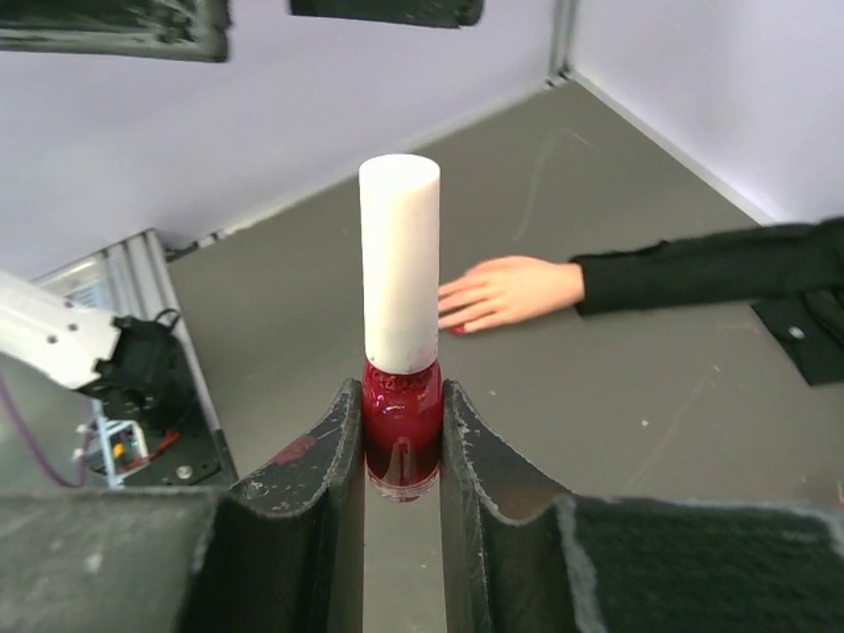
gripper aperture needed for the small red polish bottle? Somewhere near 15 millimetres.
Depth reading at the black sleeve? 581 millimetres from the camera.
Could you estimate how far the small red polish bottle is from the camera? 89 millimetres.
